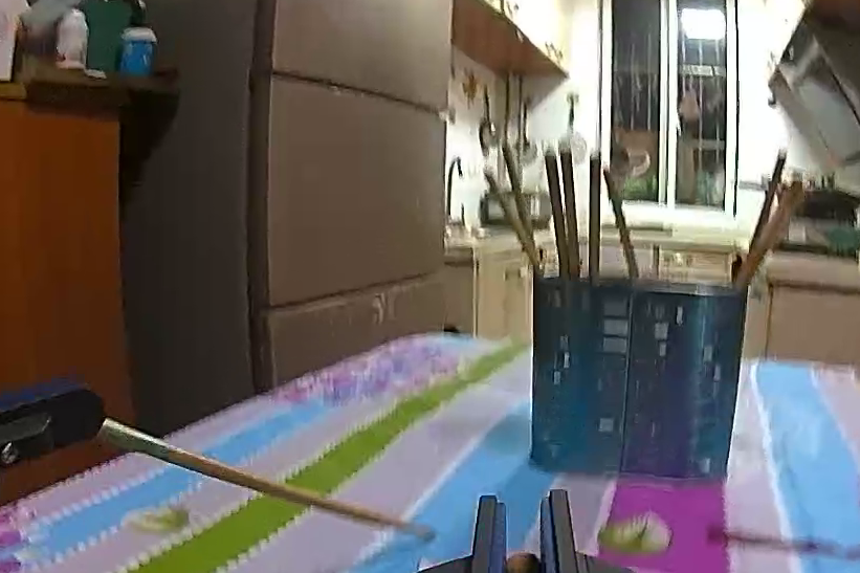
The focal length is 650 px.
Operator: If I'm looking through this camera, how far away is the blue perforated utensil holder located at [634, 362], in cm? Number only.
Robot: 42.8
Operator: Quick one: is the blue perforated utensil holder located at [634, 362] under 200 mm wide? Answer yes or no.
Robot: yes
